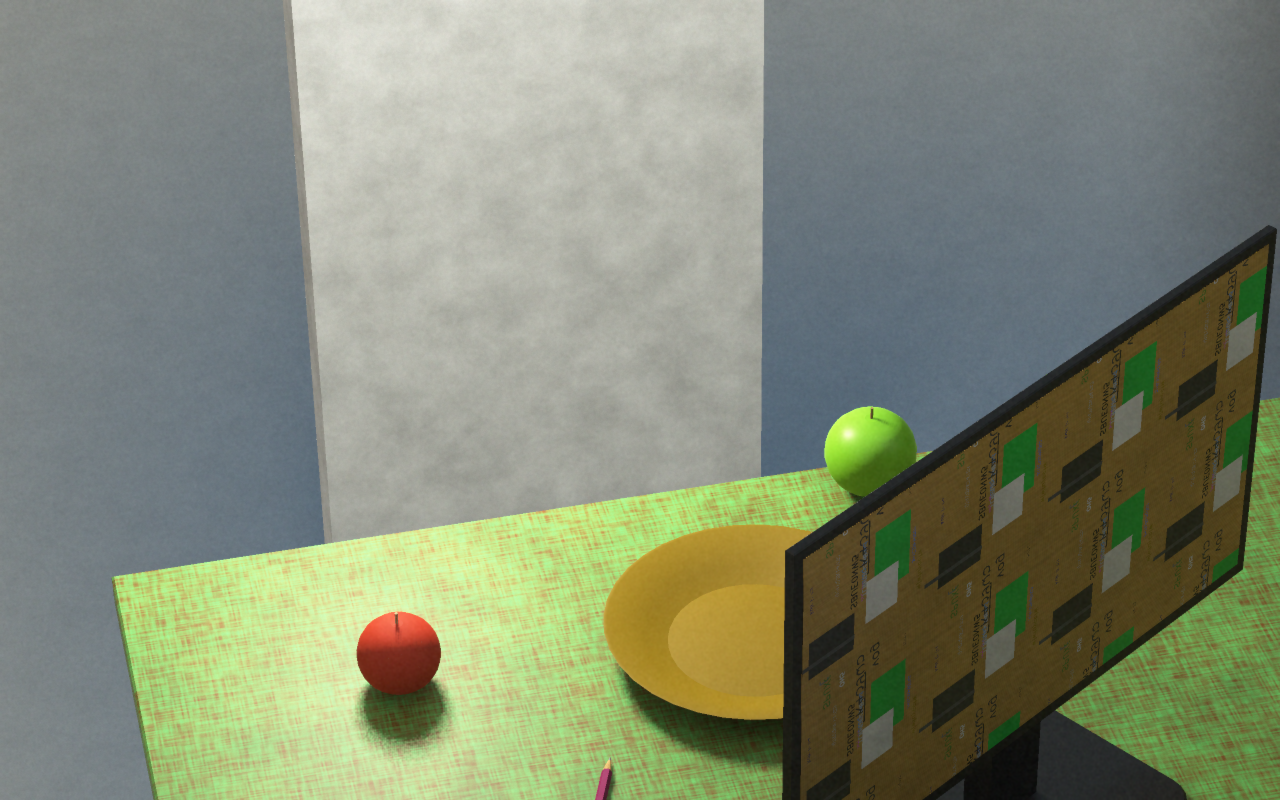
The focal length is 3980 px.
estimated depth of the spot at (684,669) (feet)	10
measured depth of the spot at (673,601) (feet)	10
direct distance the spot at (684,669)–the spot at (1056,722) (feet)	1
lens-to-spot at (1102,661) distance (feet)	10
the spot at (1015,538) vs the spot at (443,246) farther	spot at (443,246)
